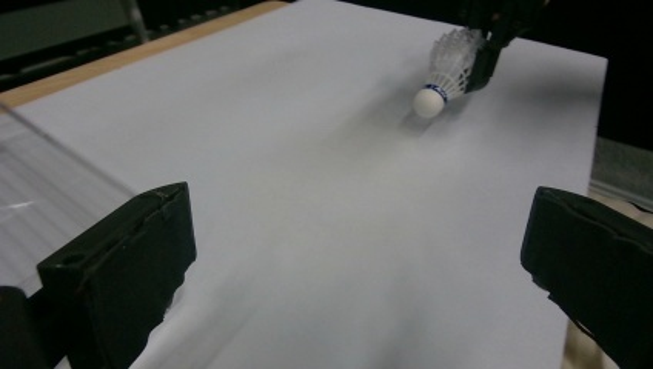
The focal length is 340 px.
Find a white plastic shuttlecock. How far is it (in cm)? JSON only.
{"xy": [456, 46], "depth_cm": 29.3}
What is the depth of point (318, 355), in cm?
17.2
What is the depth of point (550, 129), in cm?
32.9
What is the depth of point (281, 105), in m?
0.351
